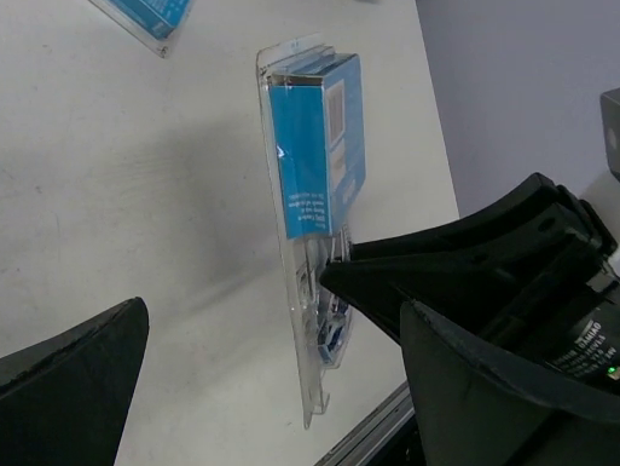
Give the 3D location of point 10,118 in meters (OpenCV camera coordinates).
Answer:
(-0.189, -0.073, 0.293)

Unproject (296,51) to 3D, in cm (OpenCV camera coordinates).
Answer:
(-0.6, -8.6, 22.8)

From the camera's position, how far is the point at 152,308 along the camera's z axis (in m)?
0.352

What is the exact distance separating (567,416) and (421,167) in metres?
0.620

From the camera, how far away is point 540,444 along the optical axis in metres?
0.066

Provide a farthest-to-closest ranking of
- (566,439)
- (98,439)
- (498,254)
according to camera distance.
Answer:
(498,254) > (98,439) > (566,439)

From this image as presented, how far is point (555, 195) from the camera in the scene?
0.234 meters

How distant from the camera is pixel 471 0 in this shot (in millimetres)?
695

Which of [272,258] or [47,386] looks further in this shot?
[272,258]

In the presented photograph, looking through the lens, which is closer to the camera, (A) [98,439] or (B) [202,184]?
(A) [98,439]

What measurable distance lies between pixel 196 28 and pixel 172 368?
28.2 centimetres

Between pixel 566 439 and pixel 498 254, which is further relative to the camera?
pixel 498 254

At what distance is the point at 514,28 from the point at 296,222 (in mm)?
605

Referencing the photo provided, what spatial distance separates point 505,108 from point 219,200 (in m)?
0.491

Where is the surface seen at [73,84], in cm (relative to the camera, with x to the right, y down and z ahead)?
(-16.4, -10.3, 32.4)

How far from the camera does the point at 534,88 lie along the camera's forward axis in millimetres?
674

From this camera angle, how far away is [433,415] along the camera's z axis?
0.379ft

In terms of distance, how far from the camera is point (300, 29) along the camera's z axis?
1.646 ft

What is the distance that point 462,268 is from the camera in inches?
8.87

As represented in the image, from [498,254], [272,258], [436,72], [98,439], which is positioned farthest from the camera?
[436,72]

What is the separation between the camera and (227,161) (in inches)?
16.41

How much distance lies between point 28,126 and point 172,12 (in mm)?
140

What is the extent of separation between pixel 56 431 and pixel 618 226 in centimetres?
22.4
